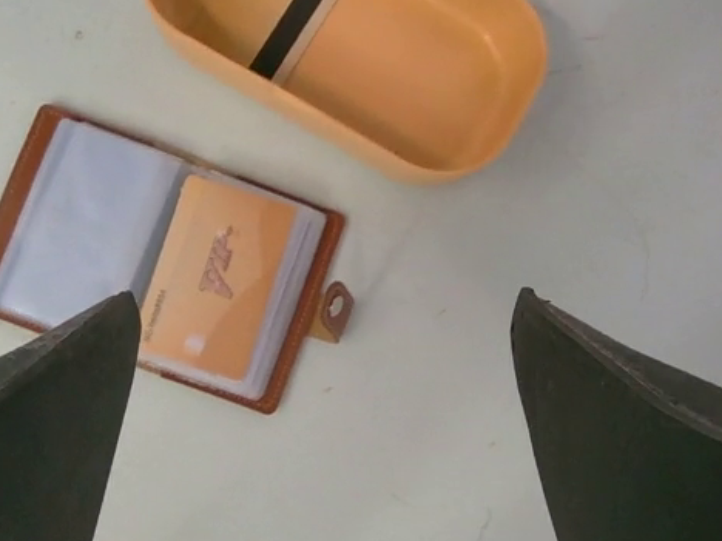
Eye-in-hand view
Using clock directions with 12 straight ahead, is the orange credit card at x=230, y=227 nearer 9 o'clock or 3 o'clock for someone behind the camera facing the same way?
9 o'clock
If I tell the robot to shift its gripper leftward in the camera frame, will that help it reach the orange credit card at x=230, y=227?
yes
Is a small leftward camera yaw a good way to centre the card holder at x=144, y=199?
yes
